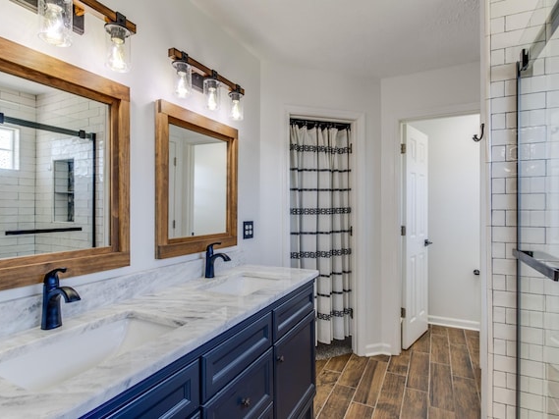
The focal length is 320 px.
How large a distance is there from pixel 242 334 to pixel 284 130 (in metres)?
1.71

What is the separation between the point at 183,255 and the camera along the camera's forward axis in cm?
164

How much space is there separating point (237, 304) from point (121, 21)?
1.14 meters

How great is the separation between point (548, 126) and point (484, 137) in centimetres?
25

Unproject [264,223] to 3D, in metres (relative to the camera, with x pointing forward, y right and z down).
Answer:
(2.40, -0.11, 0.10)

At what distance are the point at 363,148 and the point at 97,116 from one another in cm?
198

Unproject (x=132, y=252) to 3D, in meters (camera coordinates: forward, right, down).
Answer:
(1.38, -0.62, 0.18)

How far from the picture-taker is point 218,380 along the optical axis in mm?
1022

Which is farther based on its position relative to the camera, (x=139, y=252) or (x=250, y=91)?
(x=250, y=91)

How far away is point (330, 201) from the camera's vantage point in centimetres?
273

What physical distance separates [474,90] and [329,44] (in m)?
1.20

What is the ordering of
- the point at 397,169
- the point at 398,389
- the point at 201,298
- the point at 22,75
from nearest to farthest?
the point at 22,75, the point at 201,298, the point at 398,389, the point at 397,169

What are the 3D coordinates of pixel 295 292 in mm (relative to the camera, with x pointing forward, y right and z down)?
(1591, 79, 414)

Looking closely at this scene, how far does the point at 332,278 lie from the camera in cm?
277

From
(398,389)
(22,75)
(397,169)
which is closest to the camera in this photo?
(22,75)

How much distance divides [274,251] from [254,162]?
68 centimetres

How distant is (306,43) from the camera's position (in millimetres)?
2155

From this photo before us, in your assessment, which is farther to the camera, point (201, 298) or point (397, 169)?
point (397, 169)

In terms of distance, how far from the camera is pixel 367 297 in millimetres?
2707

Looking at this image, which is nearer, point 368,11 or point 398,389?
point 368,11

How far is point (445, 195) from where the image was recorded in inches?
129

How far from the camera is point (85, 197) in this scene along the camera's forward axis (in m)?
1.24

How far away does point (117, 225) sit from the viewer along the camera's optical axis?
132 centimetres
